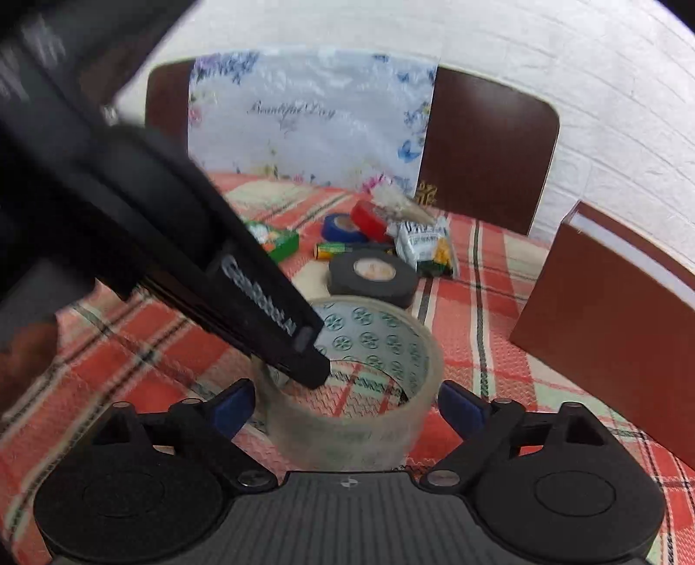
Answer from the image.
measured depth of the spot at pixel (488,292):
29.3 cm
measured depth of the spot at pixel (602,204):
41.2 cm
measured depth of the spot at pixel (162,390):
14.8 cm
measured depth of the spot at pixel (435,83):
39.1 cm
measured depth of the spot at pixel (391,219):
33.1 cm
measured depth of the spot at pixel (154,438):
7.2 cm
